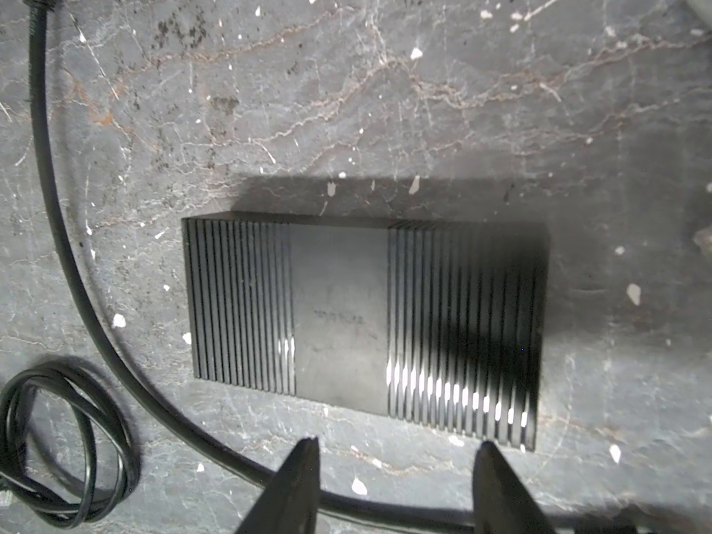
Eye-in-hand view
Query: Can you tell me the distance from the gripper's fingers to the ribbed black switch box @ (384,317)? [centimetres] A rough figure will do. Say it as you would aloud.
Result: Four centimetres.
